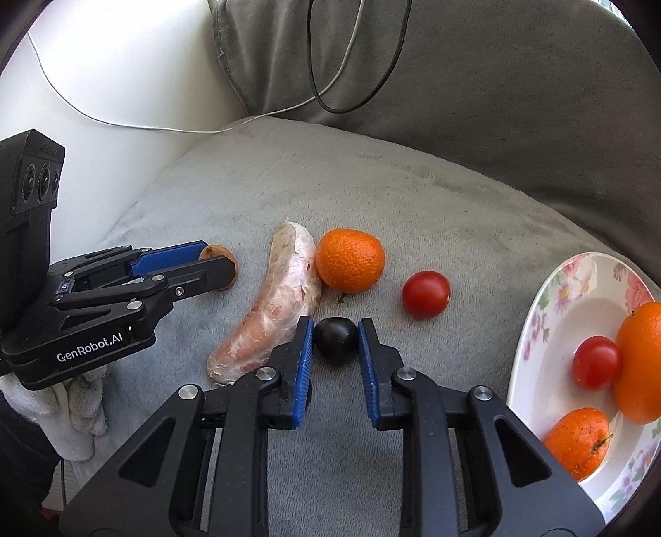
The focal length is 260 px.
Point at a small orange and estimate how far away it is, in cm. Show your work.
Position in the image: (350, 260)
Opposite edges: (315, 257), (384, 265)
Apparent span = sqrt((384 - 315)^2 + (265 - 257)^2) = 69 px
Physical span ≈ 3.5 cm
Depth = focal length * physical span / apparent span = 260 * 3.5 / 69 = 13.2 cm
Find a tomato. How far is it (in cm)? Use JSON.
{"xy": [425, 291], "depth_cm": 11.7}
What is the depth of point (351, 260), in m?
0.123
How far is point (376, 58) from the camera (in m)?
0.173
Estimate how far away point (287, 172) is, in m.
0.213
